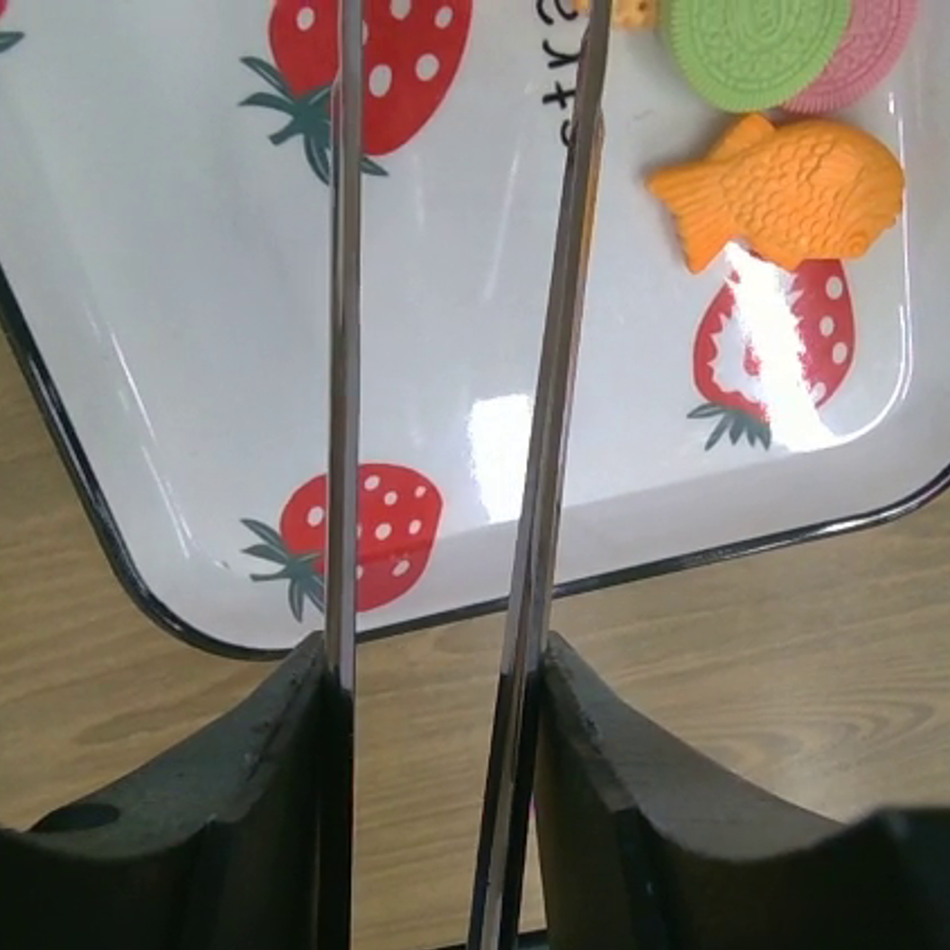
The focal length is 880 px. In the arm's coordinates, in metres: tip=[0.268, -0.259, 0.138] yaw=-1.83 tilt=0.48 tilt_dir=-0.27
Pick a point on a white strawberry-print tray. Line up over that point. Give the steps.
White strawberry-print tray: pixel (129, 151)
Spot straight below the gripper: (435, 445)
Gap right in the picture ≈ -0.080 m
Gap up in the picture ≈ 0.081 m
Picture right, in the arm's axes = (cos(yaw), sin(yaw)) = (cos(-1.83), sin(-1.83)) = (-0.256, -0.967)
Picture up, in the arm's axes = (-sin(yaw), cos(yaw)) = (0.967, -0.256)
Move = gap right * picture right + gap up * picture up = -0.080 * (-0.256, -0.967) + 0.081 * (0.967, -0.256) = (0.099, 0.057) m
Goal = tip + move = (0.268, -0.259) + (0.099, 0.057) = (0.367, -0.202) m
Length of the move = sqrt(0.099^2 + 0.057^2) = 0.114 m
Lined up already (within 0.02 m)? 0.114 >= 0.02, so no
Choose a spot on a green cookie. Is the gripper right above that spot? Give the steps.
Green cookie: pixel (748, 55)
Spot straight below the gripper: (435, 445)
Gap right in the picture ≈ 0.074 m
Gap up in the picture ≈ 0.101 m
Picture right, in the arm's axes = (cos(yaw), sin(yaw)) = (cos(-1.83), sin(-1.83)) = (-0.256, -0.967)
Picture up, in the arm's axes = (-sin(yaw), cos(yaw)) = (0.967, -0.256)
Move = gap right * picture right + gap up * picture up = 0.074 * (-0.256, -0.967) + 0.101 * (0.967, -0.256) = (0.079, -0.097) m
Goal = tip + move = (0.268, -0.259) + (0.079, -0.097) = (0.347, -0.356) m
Length of the move = sqrt(0.079^2 + (-0.097)^2) = 0.125 m
Lined up (within 0.02 m)? 0.125 >= 0.02, so no
